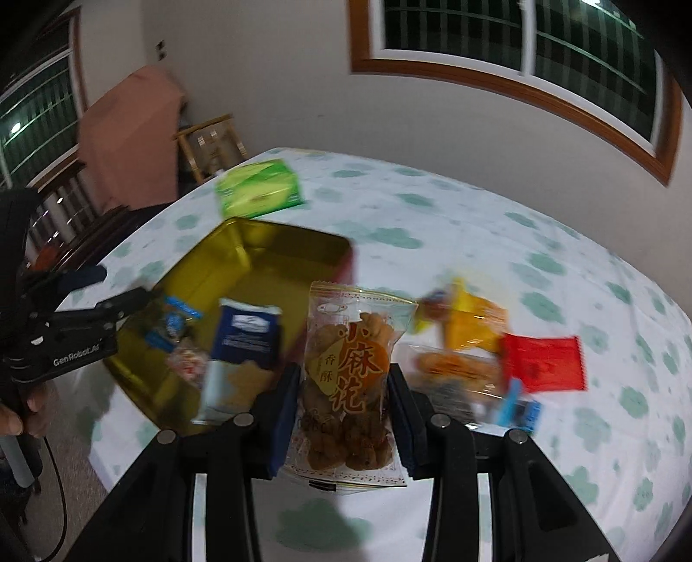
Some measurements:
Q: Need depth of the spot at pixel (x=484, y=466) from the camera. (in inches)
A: Approximately 2.4 inches.
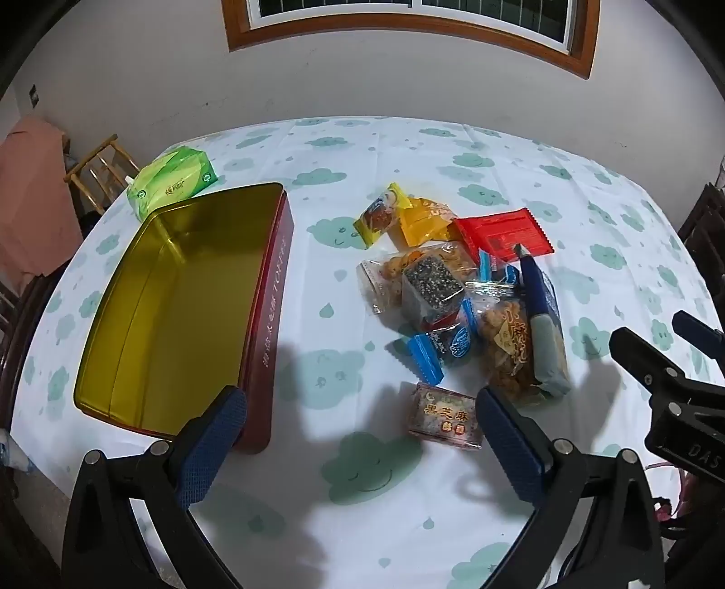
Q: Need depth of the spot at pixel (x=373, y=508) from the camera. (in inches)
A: Approximately 5.6 inches.
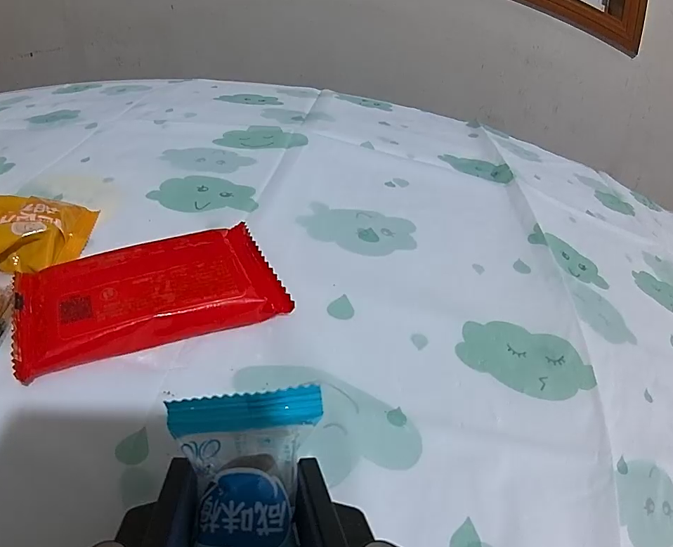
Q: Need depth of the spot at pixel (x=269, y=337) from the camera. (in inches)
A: Approximately 6.5 inches.
